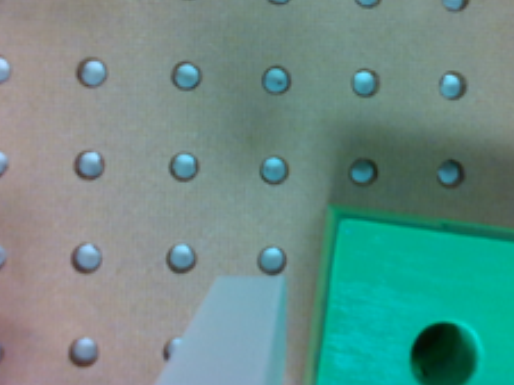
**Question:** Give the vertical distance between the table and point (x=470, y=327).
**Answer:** approximately 0.031 m

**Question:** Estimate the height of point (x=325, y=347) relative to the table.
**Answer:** approximately 0.031 m

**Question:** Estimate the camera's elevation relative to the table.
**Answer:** approximately 0.197 m

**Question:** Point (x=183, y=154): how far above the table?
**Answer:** approximately 0.000 m

